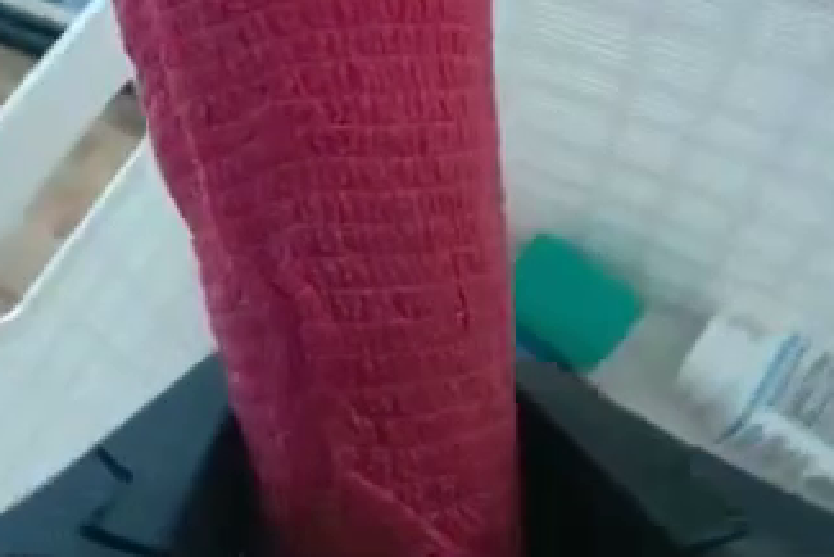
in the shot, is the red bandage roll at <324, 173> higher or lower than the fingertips Higher.
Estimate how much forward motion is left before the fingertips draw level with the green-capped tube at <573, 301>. Approx. 8.1 inches.
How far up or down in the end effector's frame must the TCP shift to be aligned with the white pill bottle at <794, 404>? Down by 4.0 inches.
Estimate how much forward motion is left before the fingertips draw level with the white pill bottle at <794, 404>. Approx. 6.6 inches.
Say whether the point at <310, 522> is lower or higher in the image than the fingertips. Lower.
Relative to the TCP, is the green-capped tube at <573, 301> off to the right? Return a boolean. True
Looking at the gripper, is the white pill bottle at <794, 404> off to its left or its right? Right.
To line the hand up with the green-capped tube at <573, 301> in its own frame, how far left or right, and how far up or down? Right by 3.6 inches, down by 3.1 inches.
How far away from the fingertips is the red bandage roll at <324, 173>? Approx. 1.8 inches.
